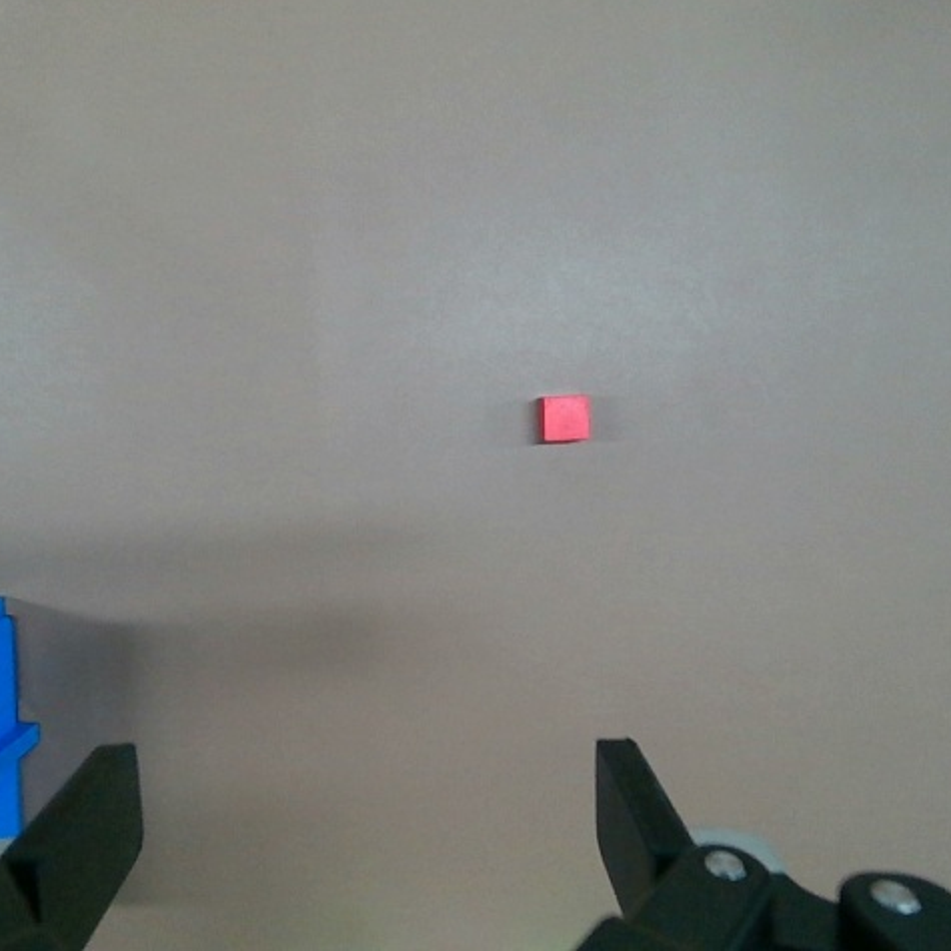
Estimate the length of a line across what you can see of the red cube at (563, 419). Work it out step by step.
Real size: about 4.0 cm
Edges: (539, 419), (589, 419)
Size in the image = 589 - 539 = 50 px
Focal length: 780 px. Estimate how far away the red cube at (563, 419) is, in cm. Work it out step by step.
Depth = focal length * real size / size in the image = 780 * 4.0 / 50 = 62.4 cm
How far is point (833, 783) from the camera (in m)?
0.671
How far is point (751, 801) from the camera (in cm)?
67.5
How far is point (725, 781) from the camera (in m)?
0.674
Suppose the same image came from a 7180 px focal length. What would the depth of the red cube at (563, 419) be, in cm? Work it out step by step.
Depth = focal length * real size / size in the image = 7180 * 4.0 / 50 = 574.4 cm
